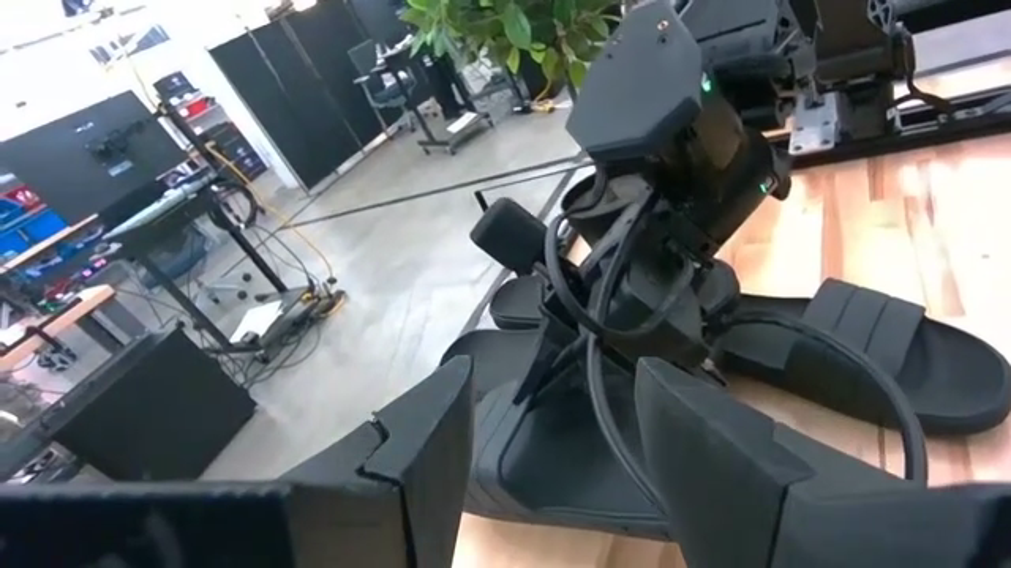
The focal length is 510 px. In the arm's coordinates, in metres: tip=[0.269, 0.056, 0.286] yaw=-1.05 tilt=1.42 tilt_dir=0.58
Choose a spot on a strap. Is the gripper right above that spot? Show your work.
Strap: pixel (872, 321)
Where the gripper would land: below the image
Offset right in the image ≈ 0.187 m
Offset up in the image ≈ 0.225 m
Image right, in the arm's axes = (cos(yaw), sin(yaw)) = (cos(-1.05), sin(-1.05)) = (0.498, -0.867)
Image up, in the arm's axes = (-sin(yaw), cos(yaw)) = (0.867, 0.498)
Move = offset right × image right + offset up × image up = 0.187 × (0.498, -0.867) + 0.225 × (0.867, 0.498) = (0.288, -0.050) m
Target = tip + move = (0.269, 0.056) + (0.288, -0.050) = (0.557, 0.006) m
Distance to move = √(0.288² + (-0.050)²) = 0.292 m
Lined up (within 0.02 m)? 0.292 ≥ 0.02, so no
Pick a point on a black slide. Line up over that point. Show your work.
Black slide: pixel (945, 368)
Where the gripper would land: below the image
Offset right in the image ≈ 0.217 m
Offset up in the image ≈ 0.197 m
Image right, in the arm's axes = (cos(yaw), sin(yaw)) = (cos(-1.05), sin(-1.05)) = (0.498, -0.867)
Image up, in the arm's axes = (-sin(yaw), cos(yaw)) = (0.867, 0.498)
Move = offset right × image right + offset up × image up = 0.217 × (0.498, -0.867) + 0.197 × (0.867, 0.498) = (0.279, -0.090) m
Target = tip + move = (0.269, 0.056) + (0.279, -0.090) = (0.548, -0.034) m
Distance to move = √(0.279² + (-0.090)²) = 0.293 m
Already lined up (within 0.02 m)? 0.293 ≥ 0.02, so no
